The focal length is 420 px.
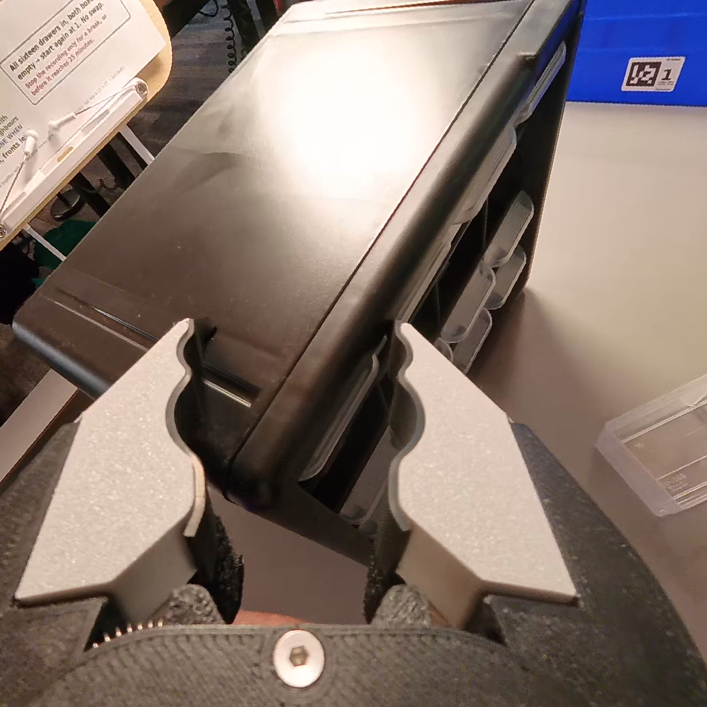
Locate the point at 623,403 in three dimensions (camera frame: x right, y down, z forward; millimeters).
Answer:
(183, 36, 318)

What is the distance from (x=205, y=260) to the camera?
0.166 m

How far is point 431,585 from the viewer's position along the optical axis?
6.8cm

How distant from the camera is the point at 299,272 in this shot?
15.1cm

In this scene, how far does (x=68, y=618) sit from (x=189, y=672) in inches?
0.84

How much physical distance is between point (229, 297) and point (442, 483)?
4.18 inches

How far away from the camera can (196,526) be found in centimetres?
6.7

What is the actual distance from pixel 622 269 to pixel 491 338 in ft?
0.375

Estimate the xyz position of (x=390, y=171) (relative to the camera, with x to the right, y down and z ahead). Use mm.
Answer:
(13, -69, 168)

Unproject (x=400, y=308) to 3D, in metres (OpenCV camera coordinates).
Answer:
(0.015, -0.015, 0.151)

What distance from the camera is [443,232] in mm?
163

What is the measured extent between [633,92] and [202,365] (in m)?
0.513

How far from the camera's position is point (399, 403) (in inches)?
4.20

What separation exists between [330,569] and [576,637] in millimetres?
269

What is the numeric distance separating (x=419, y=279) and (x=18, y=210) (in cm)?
38.2

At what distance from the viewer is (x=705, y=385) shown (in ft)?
1.029

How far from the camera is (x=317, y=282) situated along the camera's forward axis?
14.7cm

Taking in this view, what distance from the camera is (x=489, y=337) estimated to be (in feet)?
1.200
